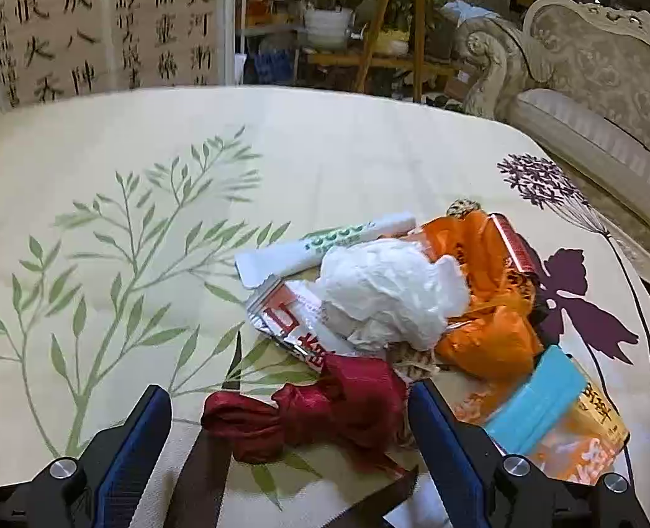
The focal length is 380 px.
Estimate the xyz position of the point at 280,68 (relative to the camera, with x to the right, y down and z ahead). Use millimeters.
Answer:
(-151, -744, 1306)

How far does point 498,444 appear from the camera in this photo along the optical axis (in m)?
0.112

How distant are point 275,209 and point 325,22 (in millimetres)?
1041

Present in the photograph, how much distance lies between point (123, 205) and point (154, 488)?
17.1 cm

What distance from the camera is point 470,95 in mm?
1460

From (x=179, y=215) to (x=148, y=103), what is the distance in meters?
0.207

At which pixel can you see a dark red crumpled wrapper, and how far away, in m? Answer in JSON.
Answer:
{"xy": [315, 415], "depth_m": 0.114}

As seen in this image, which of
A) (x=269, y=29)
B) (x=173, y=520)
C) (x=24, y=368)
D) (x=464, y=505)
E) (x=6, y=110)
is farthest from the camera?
(x=269, y=29)

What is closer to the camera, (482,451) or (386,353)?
(482,451)

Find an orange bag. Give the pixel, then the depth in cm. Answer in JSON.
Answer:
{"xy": [488, 323], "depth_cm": 13.5}

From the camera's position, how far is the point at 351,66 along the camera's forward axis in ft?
3.739

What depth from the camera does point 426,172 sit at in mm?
280

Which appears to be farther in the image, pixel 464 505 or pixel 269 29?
pixel 269 29

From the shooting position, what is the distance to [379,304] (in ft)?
0.408

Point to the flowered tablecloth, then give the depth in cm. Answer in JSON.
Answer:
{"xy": [97, 222], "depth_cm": 19.7}

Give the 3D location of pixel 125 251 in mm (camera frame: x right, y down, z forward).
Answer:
(-106, -8, 184)

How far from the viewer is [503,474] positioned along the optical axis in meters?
0.068

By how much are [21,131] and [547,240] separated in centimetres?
49.7

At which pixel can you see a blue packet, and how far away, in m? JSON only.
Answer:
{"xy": [536, 400], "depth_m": 0.119}

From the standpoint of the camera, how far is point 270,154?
0.271 meters

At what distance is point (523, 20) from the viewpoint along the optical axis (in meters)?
1.688

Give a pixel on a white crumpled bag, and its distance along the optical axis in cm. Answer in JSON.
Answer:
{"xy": [389, 291], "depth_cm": 12.1}
